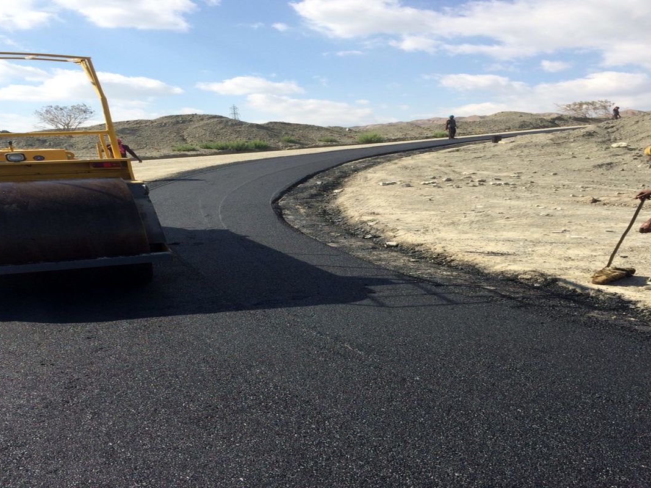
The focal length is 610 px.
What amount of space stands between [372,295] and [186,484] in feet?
11.2

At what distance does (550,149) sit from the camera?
22720 mm

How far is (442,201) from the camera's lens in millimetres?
13118

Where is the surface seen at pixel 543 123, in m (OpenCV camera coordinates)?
(22.32, -12.32, 63.03)

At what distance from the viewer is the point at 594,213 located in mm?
11172

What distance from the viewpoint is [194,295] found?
6047mm

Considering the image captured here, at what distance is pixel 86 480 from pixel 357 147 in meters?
30.5

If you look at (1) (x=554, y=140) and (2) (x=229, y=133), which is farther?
(2) (x=229, y=133)

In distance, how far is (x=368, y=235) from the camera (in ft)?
32.7

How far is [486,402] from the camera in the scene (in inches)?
144

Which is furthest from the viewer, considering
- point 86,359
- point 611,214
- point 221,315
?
point 611,214

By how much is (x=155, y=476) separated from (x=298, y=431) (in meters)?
0.79

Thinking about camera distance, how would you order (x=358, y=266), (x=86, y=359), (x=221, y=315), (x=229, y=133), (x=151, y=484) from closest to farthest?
(x=151, y=484), (x=86, y=359), (x=221, y=315), (x=358, y=266), (x=229, y=133)

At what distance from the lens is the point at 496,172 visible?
723 inches

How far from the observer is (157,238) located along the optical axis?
626 cm

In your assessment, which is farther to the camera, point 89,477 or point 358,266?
point 358,266

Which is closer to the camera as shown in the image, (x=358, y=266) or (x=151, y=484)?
(x=151, y=484)

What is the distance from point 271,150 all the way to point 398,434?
3529 centimetres

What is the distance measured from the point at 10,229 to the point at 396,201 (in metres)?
8.68

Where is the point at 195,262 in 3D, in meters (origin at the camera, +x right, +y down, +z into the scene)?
(-1.58, 0.23, 7.46)

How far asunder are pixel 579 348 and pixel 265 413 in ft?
8.08

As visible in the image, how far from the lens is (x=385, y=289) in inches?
246

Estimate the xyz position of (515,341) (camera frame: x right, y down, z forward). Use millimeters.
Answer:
(1445, 746, 4694)
